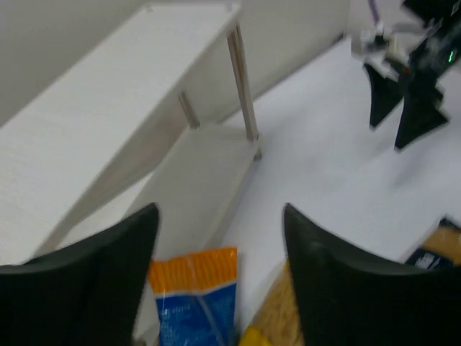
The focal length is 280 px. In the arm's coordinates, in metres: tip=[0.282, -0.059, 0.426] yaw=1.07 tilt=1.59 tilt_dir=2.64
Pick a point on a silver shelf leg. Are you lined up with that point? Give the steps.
Silver shelf leg: pixel (234, 40)
Where the gripper would land, going straight down: (278, 336)
Offset right in the picture ≈ -0.011 m
Offset up in the picture ≈ 0.382 m
Picture right, in the arm's axes = (cos(yaw), sin(yaw)) = (cos(1.07), sin(1.07)) = (0.480, 0.877)
Picture up, in the arm's axes = (-sin(yaw), cos(yaw)) = (-0.877, 0.480)
Move = offset right × picture right + offset up × picture up = -0.011 × (0.480, 0.877) + 0.382 × (-0.877, 0.480) = (-0.340, 0.174) m
Goal = tip + move = (0.282, -0.059) + (-0.340, 0.174) = (-0.058, 0.115) m
Distance to move = √((-0.340)² + 0.174²) = 0.382 m
Lined up (within 0.02 m)? 0.382 ≥ 0.02, so no
